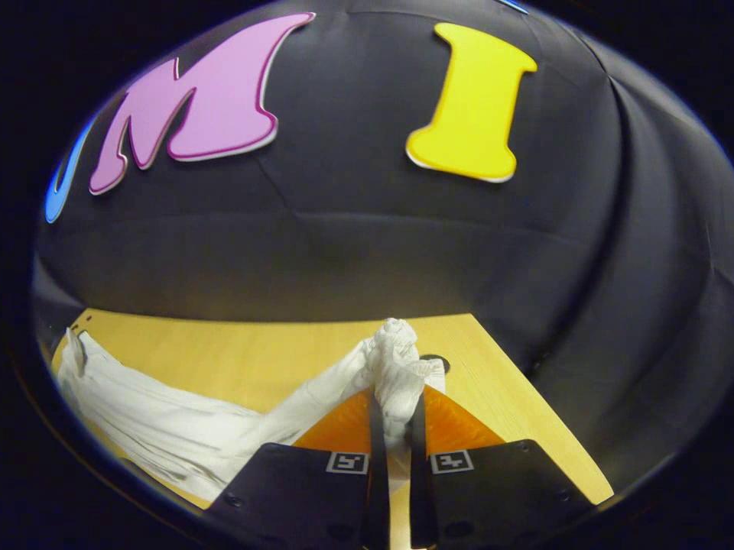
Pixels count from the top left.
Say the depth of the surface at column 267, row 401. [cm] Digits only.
28.0
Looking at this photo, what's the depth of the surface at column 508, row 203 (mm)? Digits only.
321
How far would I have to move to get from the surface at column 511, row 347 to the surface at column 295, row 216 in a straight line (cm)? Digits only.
57.7
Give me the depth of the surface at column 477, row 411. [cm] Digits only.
26.8
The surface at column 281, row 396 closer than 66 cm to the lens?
yes
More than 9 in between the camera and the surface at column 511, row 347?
yes
